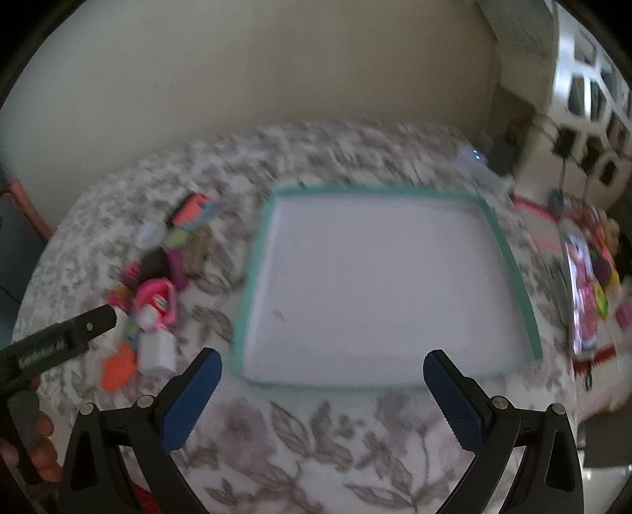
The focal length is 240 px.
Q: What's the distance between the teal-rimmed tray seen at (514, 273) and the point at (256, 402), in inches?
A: roughly 12.2 inches
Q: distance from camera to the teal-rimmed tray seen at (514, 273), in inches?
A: roughly 8.6 inches
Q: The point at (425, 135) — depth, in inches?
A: roughly 17.2 inches
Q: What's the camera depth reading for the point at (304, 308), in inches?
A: roughly 9.5 inches
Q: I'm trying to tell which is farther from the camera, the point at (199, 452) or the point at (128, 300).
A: the point at (128, 300)
